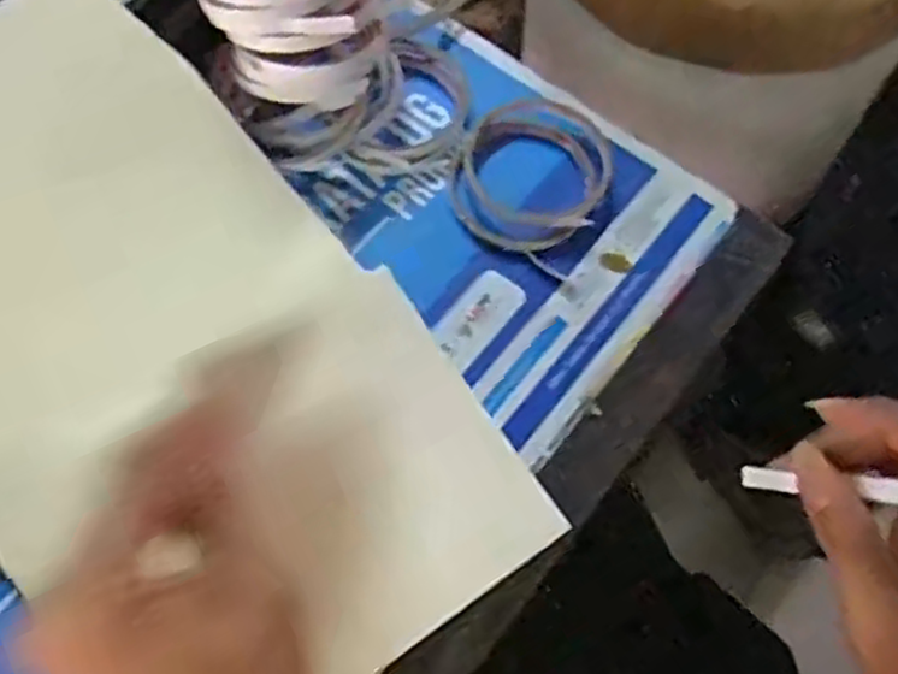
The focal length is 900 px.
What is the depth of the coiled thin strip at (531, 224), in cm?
50.9
